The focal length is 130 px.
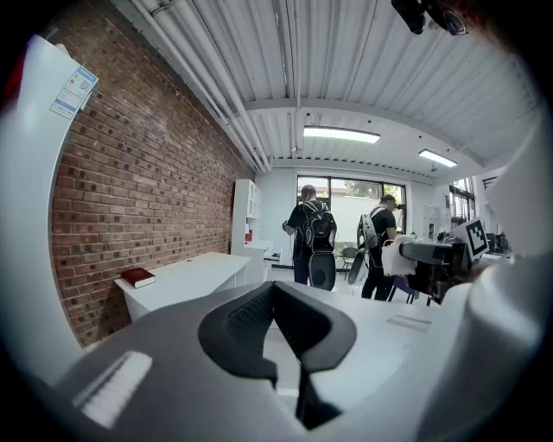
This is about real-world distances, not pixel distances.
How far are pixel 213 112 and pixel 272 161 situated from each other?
2048 millimetres

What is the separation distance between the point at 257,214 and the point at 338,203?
237.1cm

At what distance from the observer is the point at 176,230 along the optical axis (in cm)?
107.0

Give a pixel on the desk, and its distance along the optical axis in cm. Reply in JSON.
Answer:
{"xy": [187, 274], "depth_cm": 85.5}

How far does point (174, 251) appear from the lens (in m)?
1.043

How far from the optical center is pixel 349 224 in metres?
3.456

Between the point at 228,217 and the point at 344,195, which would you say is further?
the point at 344,195

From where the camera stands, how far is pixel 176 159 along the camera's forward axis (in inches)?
38.33

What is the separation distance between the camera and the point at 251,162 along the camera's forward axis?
112.05 inches

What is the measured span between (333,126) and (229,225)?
2495 millimetres

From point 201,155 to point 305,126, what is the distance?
140.2cm

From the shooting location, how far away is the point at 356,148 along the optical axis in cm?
240.2

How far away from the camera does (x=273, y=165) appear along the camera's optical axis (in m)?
3.289

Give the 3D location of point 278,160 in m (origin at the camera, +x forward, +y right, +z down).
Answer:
(3.276, 0.145, -1.551)

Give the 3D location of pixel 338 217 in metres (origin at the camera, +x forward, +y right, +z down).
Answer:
(3.492, 1.855, -0.019)

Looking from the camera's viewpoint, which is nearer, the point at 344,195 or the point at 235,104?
the point at 235,104

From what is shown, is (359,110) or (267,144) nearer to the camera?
(359,110)

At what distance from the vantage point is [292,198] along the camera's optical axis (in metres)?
3.285
